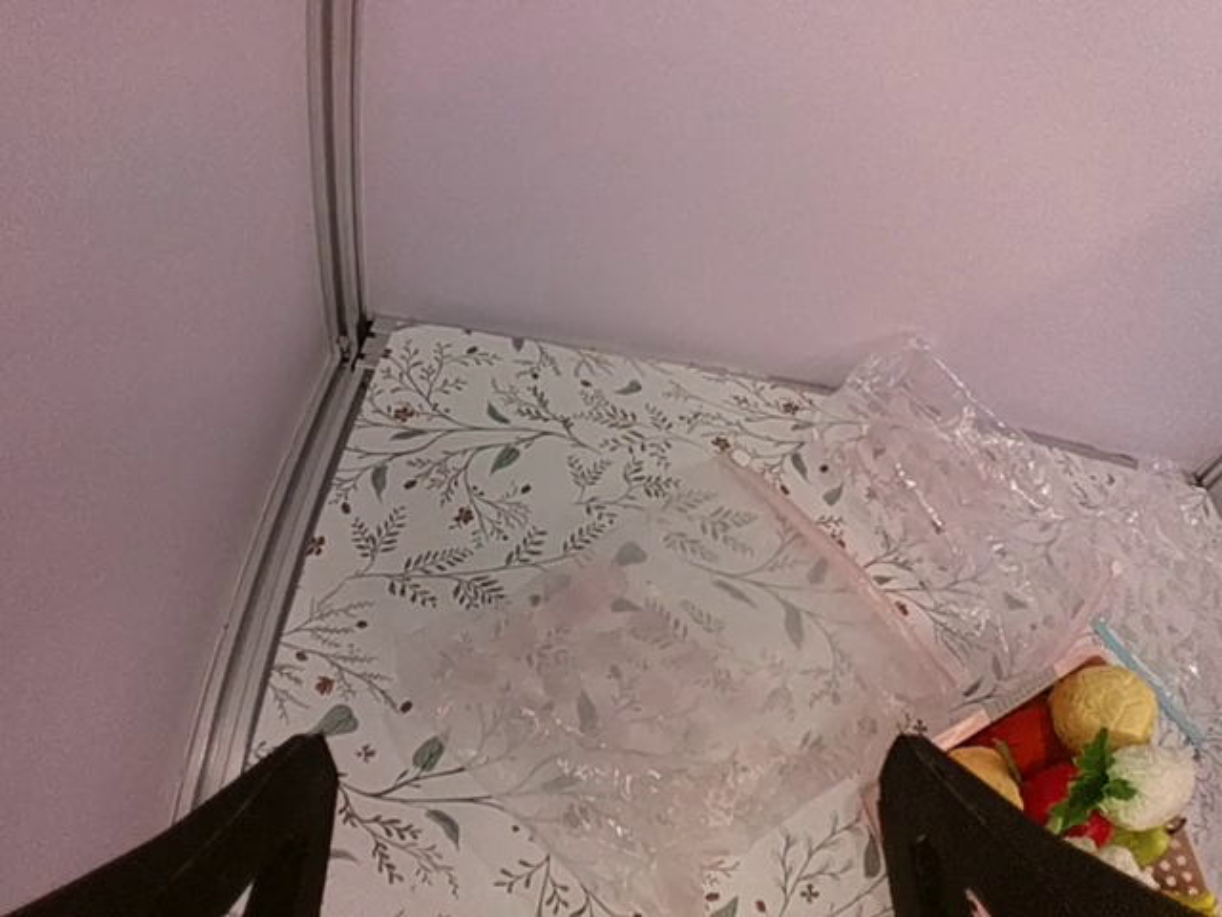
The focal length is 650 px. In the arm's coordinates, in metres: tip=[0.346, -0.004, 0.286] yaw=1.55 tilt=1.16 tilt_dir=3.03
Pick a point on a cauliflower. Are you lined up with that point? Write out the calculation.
Cauliflower: pixel (1131, 763)
Going straight down, the gripper lands at: (507, 871)
Error right in the image ~ 0.331 m
Error up in the image ~ 0.010 m
Image right, in the arm's axes = (cos(yaw), sin(yaw)) = (cos(1.55), sin(1.55)) = (0.021, 1.000)
Image up, in the arm's axes = (-sin(yaw), cos(yaw)) = (-1.000, 0.021)
Move = error right * image right + error up * image up = 0.331 * (0.021, 1.000) + 0.010 * (-1.000, 0.021) = (-0.003, 0.331) m
Goal = tip + move = (0.346, -0.004) + (-0.003, 0.331) = (0.343, 0.327) m
Length of the move = sqrt((-0.003)**2 + 0.331**2) = 0.331 m
Lined up (within 0.02 m)? 0.331 >= 0.02, so no
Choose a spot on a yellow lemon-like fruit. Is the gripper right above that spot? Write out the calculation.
Yellow lemon-like fruit: pixel (1096, 698)
Going straight down, the gripper lands at: (507, 871)
Error right in the image ~ 0.360 m
Error up in the image ~ 0.063 m
Image right, in the arm's axes = (cos(yaw), sin(yaw)) = (cos(1.55), sin(1.55)) = (0.021, 1.000)
Image up, in the arm's axes = (-sin(yaw), cos(yaw)) = (-1.000, 0.021)
Move = error right * image right + error up * image up = 0.360 * (0.021, 1.000) + 0.063 * (-1.000, 0.021) = (-0.055, 0.361) m
Goal = tip + move = (0.346, -0.004) + (-0.055, 0.361) = (0.291, 0.357) m
Length of the move = sqrt((-0.055)**2 + 0.361**2) = 0.365 m
Lined up (within 0.02 m)? 0.365 >= 0.02, so no
